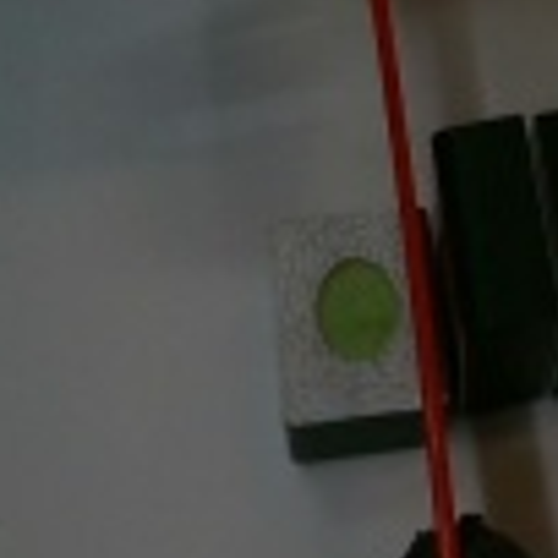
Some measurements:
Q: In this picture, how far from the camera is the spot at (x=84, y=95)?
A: About 10.2 in.
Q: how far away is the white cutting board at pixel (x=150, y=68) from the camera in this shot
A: About 10.2 in.
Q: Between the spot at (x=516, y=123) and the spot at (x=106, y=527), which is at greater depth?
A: The spot at (x=106, y=527).
